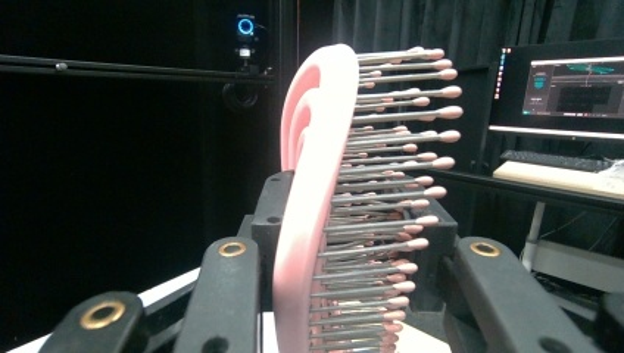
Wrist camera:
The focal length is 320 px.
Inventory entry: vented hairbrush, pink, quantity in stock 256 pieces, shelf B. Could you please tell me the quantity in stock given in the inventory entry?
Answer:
256 pieces
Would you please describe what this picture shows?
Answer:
A pink brush with pink-tipped bristles stands upright between black gripper parts, with dark curtains, a rail and a lit computer screen in the background.
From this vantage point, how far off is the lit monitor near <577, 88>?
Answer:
1.180 m
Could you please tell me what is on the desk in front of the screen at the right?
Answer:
A black keyboard
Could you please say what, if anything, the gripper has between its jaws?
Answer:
It has a pink hairbrush between its black jaws.
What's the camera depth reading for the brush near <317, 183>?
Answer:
0.066 m
